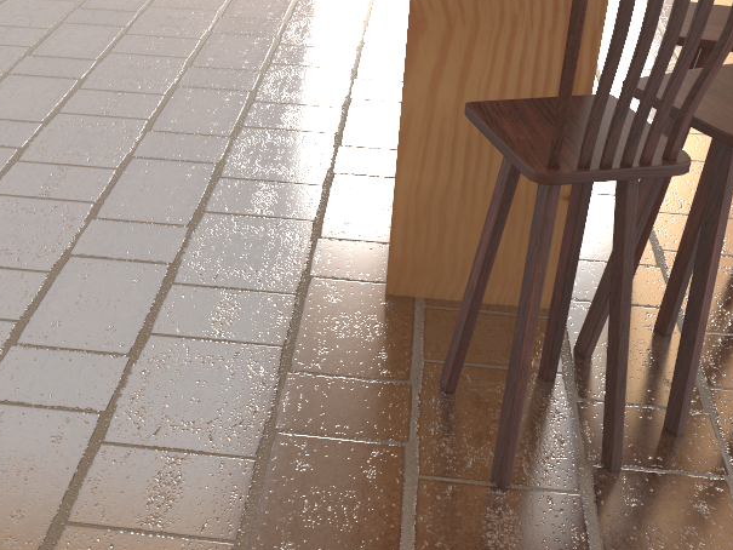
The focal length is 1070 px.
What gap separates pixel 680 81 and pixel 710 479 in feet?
3.59

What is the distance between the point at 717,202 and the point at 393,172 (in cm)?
176

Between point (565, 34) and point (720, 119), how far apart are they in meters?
0.58

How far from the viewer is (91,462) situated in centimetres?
268

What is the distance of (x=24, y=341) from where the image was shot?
312 cm

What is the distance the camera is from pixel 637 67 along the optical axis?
85.9 inches

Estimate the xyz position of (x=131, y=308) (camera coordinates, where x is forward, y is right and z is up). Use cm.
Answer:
(331, -73, -10)

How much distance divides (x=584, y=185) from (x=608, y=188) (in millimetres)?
1635

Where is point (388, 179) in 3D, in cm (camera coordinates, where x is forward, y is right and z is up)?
(423, 8, 37)

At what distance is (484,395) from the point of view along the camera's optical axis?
9.99 feet

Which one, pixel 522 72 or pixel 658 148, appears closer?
pixel 658 148

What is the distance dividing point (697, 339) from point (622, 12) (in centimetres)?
107

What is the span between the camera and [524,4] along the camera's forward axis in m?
2.99

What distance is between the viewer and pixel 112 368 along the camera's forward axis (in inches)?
119

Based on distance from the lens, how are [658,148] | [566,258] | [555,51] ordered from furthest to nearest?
[555,51], [566,258], [658,148]

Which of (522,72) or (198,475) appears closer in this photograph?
(198,475)

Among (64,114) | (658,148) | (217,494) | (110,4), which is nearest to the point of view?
(658,148)

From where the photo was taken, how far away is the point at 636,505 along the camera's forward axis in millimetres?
2692

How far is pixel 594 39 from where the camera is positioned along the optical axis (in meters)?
3.03

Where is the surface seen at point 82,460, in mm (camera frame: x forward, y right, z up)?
(2685, -720, -473)

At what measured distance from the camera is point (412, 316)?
3.38 metres

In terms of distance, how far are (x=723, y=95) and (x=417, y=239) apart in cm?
101

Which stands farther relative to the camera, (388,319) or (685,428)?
(388,319)
